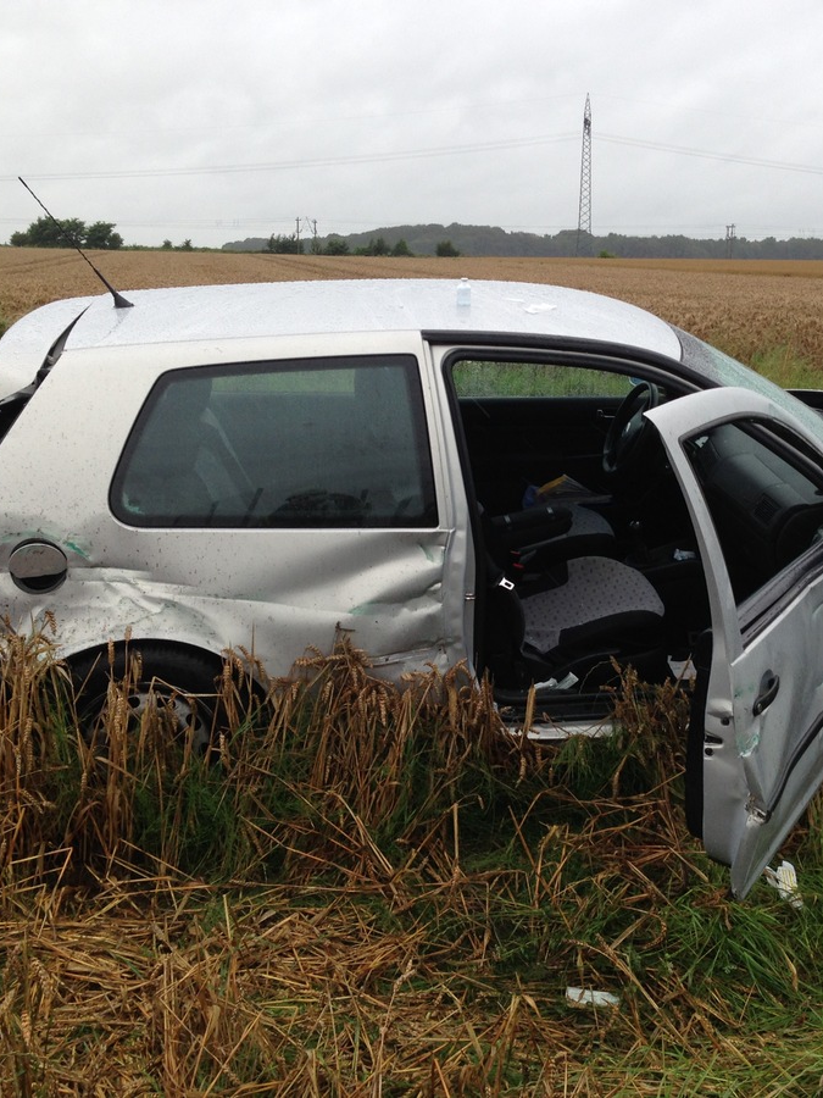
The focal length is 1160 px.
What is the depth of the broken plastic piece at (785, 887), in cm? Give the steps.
Edge pixels: (781, 861), (801, 907)
True size ~ 14.1 cm
Apparent size = sqrt((801 - 781)**2 + (907 - 861)**2) = 50 px
Distance = focal length * true size / apparent size = 1160 * 14.1 / 50 = 327.1 cm
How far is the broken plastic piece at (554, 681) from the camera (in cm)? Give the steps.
Edge pixels: (536, 689), (578, 678)
True size ~ 14.4 cm
Apparent size = sqrt((578 - 536)**2 + (689 - 678)**2) = 43 px
Distance = focal length * true size / apparent size = 1160 * 14.4 / 43 = 388.5 cm
